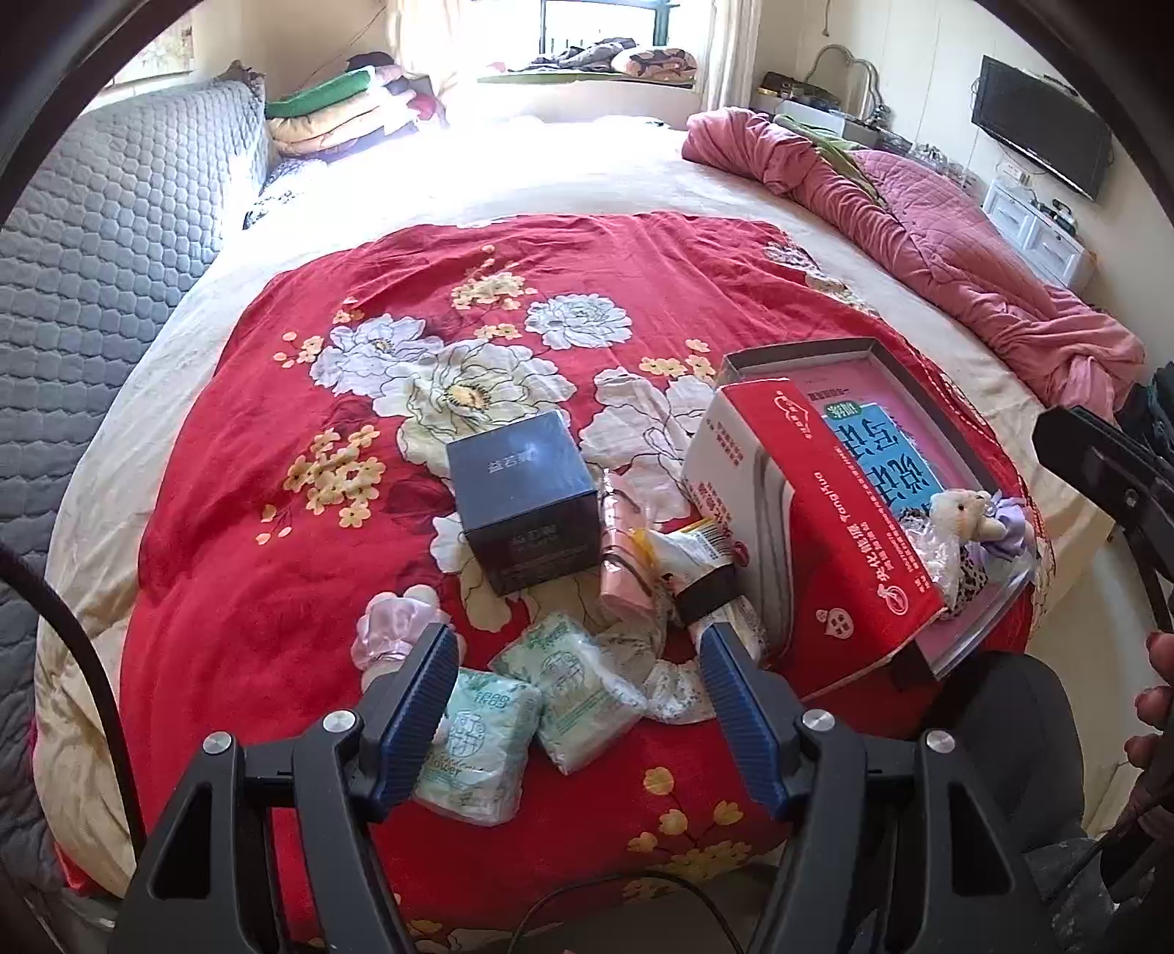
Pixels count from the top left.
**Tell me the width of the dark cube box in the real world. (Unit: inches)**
2.9 inches.

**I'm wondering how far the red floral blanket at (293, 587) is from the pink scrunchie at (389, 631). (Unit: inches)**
3.8 inches.

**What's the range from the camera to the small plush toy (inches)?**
10.1 inches.

